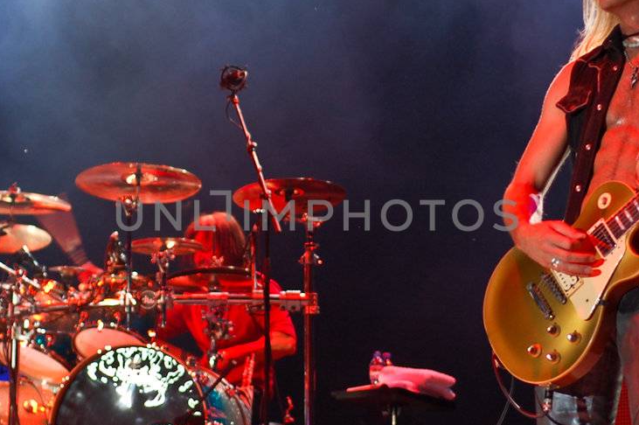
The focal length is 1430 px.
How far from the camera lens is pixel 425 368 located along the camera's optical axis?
25.0 ft

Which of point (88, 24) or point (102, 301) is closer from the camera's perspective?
point (102, 301)

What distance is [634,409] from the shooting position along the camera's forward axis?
3.20 meters

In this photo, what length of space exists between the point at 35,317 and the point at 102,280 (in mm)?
394

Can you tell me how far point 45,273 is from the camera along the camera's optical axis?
24.0 ft

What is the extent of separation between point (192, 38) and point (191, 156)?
0.71 meters

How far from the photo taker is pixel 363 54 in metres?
8.14

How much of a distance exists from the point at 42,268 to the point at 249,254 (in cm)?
107

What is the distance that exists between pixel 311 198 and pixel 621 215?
129 inches

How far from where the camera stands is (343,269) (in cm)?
811

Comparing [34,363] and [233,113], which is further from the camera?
[233,113]

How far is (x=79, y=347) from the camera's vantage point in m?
6.90

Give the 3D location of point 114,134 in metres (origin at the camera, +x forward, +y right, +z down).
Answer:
(8.64, -1.24, -0.47)

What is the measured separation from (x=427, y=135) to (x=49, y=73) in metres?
2.35

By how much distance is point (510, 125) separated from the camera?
7.76 metres

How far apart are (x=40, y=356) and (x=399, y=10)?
275 centimetres

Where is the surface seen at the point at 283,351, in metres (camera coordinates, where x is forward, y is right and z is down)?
(7.36, -0.18, 0.72)

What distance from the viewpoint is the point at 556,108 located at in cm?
381

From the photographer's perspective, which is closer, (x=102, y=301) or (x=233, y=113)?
(x=102, y=301)

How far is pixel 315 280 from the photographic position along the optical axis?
8243 millimetres

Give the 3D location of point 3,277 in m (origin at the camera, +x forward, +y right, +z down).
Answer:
(9.26, -2.05, 0.42)
